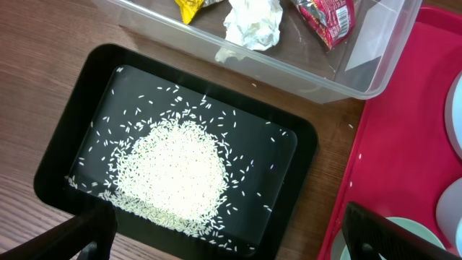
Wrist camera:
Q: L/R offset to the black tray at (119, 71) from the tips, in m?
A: 0.138 metres left.
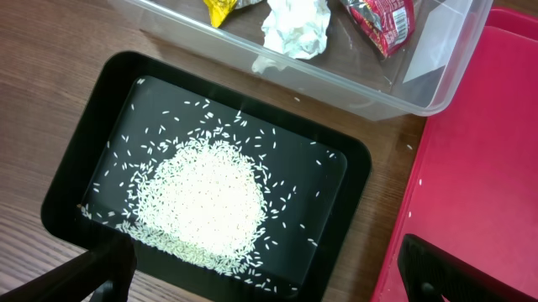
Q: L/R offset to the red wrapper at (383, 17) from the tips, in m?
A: 0.107 metres right.
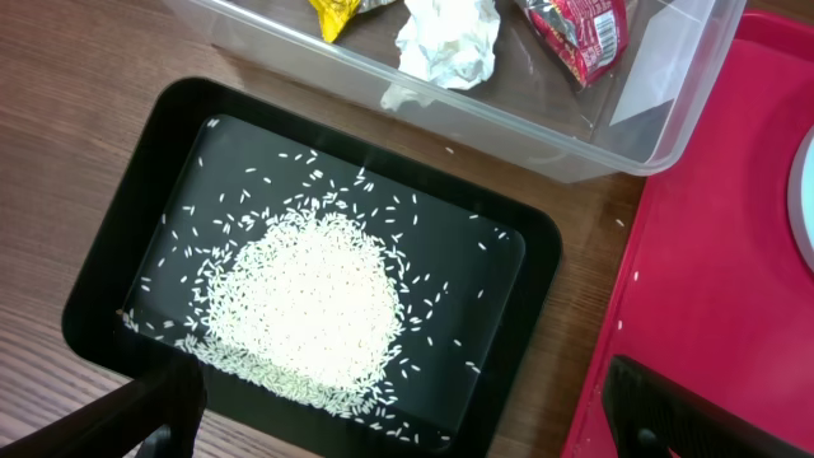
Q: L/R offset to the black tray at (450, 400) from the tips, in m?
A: 0.030 metres right.
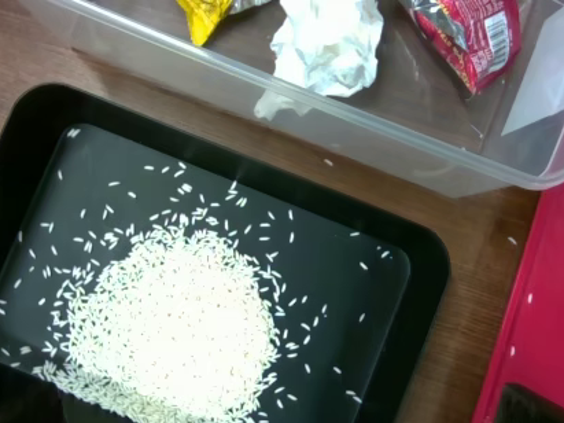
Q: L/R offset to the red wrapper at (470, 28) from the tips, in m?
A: 0.107 metres right.
